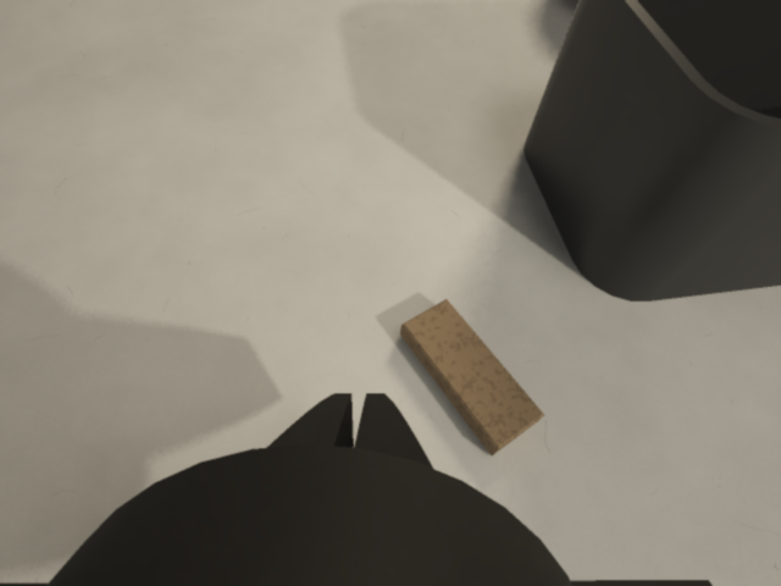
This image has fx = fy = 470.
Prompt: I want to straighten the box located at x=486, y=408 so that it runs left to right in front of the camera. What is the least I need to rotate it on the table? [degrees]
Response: 56

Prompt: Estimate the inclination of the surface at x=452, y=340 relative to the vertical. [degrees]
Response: 90

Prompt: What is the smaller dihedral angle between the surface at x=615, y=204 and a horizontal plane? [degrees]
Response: 90

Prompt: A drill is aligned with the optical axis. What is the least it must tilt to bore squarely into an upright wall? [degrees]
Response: 57

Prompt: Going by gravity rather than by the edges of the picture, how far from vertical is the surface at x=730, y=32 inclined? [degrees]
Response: 0

